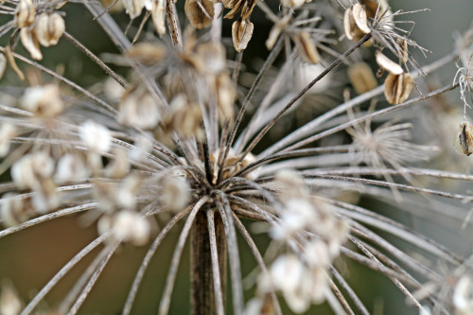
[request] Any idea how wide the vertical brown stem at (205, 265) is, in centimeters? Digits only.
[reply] 1.0
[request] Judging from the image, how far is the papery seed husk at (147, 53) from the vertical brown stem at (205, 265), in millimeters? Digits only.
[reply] 79
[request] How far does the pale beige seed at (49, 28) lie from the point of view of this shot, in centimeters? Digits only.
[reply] 20.2
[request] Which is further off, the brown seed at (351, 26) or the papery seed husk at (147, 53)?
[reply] brown seed
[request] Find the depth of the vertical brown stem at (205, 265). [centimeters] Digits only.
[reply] 23.5
